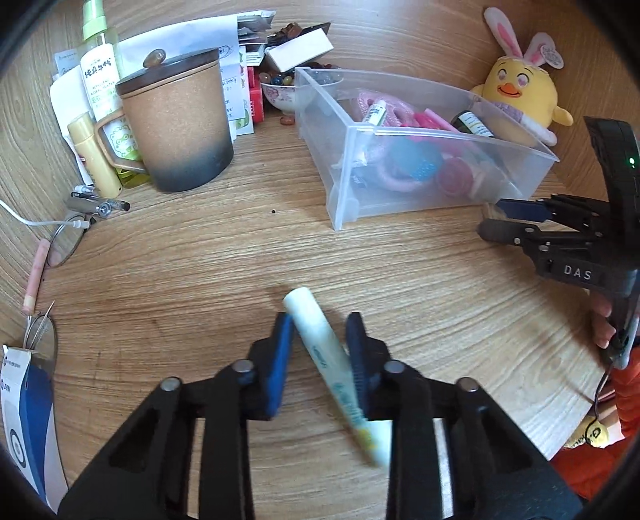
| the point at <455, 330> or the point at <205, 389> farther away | the point at <455, 330> |
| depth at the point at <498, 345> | 12.2 cm |
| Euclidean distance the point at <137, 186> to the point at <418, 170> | 26.1 cm |
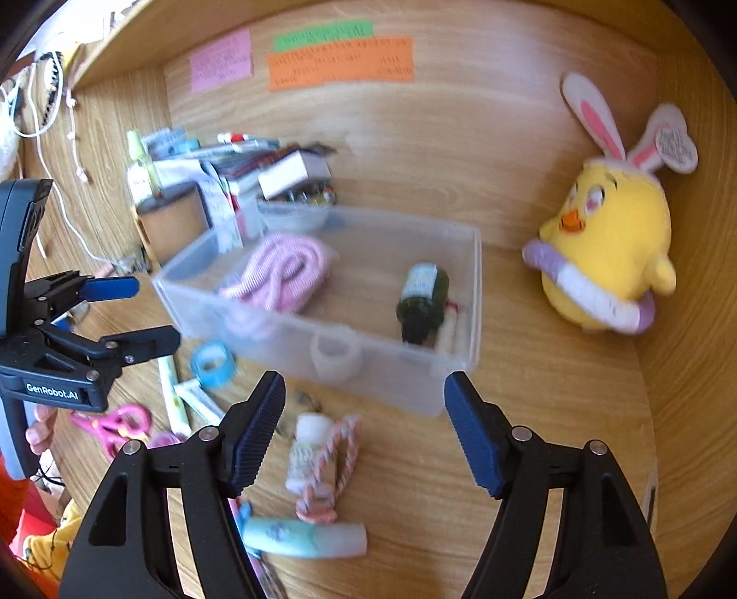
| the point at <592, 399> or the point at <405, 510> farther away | the point at <592, 399> |
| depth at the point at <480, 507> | 13.7 cm |
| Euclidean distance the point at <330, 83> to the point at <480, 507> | 46.3 cm |
